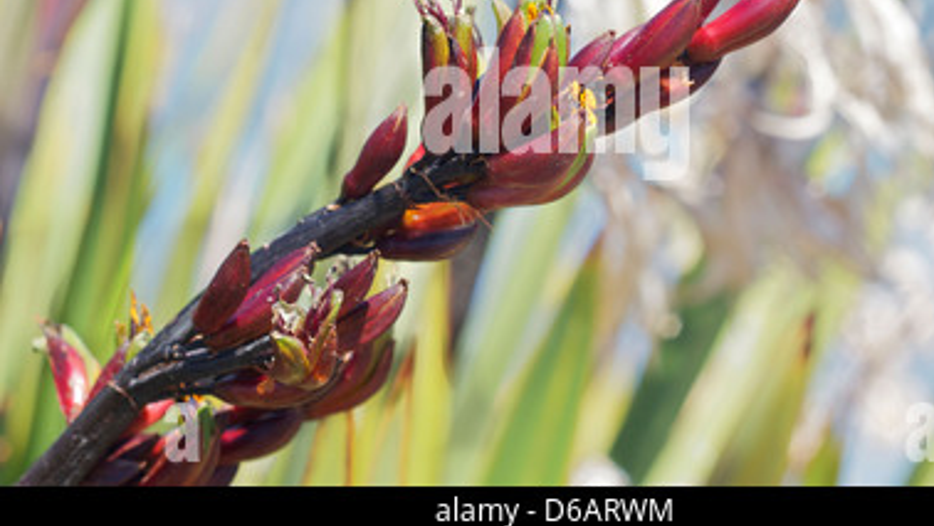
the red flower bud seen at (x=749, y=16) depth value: 467 mm.
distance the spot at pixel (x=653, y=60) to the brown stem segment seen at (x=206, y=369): 151 mm.
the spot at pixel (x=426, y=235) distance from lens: 466 mm.
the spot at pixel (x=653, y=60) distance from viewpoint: 460 mm.
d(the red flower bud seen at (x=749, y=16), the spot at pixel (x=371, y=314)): 135 mm.
